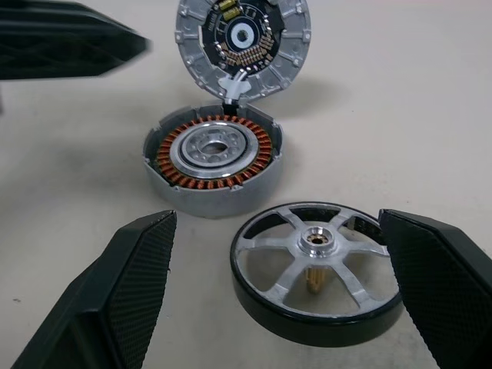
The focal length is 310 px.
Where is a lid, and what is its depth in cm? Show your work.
Location: (243, 48)
Opposite edges: (180, 51), (307, 51)
Apparent span = 307 - 180 = 127 px
Real span: about 9.1 cm
Distance = focal length * real span / apparent span = 310 * 9.1 / 127 = 22.2 cm
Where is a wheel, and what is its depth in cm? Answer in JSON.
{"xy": [320, 242], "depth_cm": 14.8}
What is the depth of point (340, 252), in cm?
14.1
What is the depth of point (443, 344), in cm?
7.0
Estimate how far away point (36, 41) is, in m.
0.121
